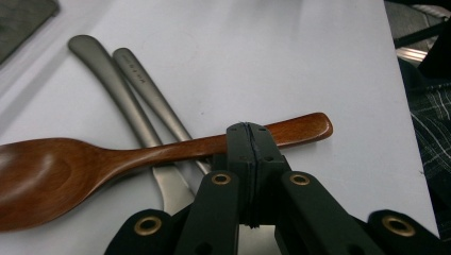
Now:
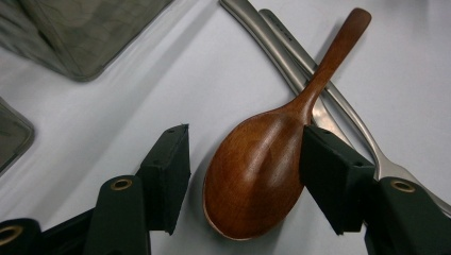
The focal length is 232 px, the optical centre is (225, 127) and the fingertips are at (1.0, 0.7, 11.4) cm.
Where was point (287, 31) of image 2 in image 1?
[143, 71]
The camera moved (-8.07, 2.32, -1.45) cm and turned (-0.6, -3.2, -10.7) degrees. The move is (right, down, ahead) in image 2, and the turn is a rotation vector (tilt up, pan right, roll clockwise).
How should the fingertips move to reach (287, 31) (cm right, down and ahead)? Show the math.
Same point in image 1: (143, 71)
Lens distortion: small
With the camera's turn undone = (143, 71) rotated by (0.6, 3.2, 10.7) degrees = (169, 57)
Disparity in x = 169 − 287 = -118 px
Pixels from centre = 169 − 225 = -56 px
Depth = (focal length × move right − pixels from centre × move ahead) / disparity = (232 × (-8.07) − (-56) × (-1.45)) / (-118) = (-1872.24 − 81.2) / (-118) = -1953.44 / (-118) = 16.6 cm
Right of the camera = (x − centre x) × depth / focal length = (287 − 225) × 16.6 / 232 = 4.4 cm
Down from the camera = (y − centre y) × depth / focal length = (31 − 127) × 16.6 / 232 = -6.9 cm
From the fingertips = (right, down, depth) − fingertips = (4.4, -6.9, 16.6) − (1.0, 0.7, 11.4) = (3.4, -7.6, 5.2) cm
Between the fingers? no
